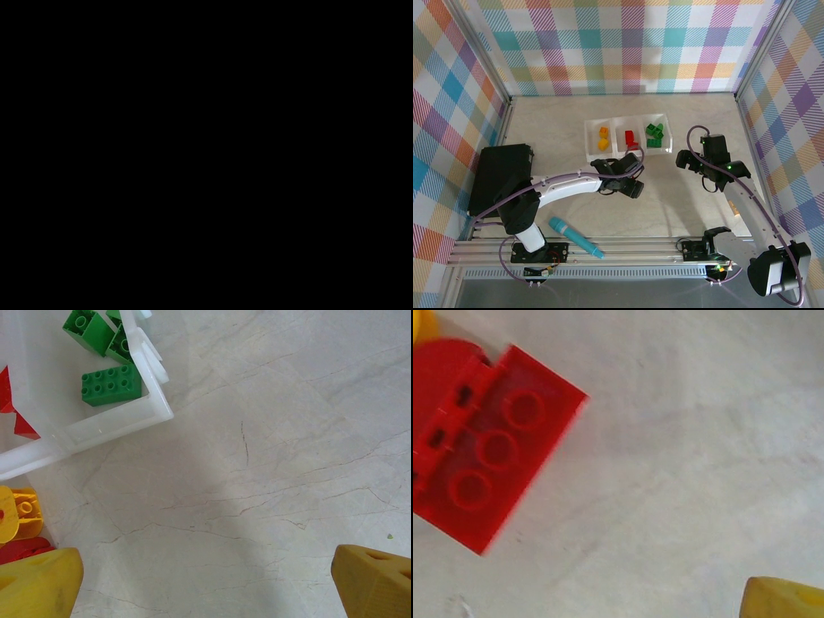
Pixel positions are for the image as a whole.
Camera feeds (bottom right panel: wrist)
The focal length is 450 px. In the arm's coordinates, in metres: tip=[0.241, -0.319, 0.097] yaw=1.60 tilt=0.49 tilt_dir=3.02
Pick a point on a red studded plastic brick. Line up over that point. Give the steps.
Red studded plastic brick: pixel (497, 451)
Spot straight below the gripper: (542, 534)
Offset right in the image ≈ -0.016 m
Offset up in the image ≈ 0.031 m
Image right, in the arm's axes = (cos(yaw), sin(yaw)) = (cos(1.60), sin(1.60)) = (-0.029, 1.000)
Image up, in the arm's axes = (-sin(yaw), cos(yaw)) = (-1.000, -0.029)
Move = offset right × image right + offset up × image up = -0.016 × (-0.029, 1.000) + 0.031 × (-1.000, -0.029) = (-0.031, -0.017) m
Target = tip + move = (0.241, -0.319) + (-0.031, -0.017) = (0.210, -0.336) m
Distance to move = √((-0.031)² + (-0.017)²) = 0.035 m
Lined up before moving (within 0.02 m)? 0.035 ≥ 0.02, so no
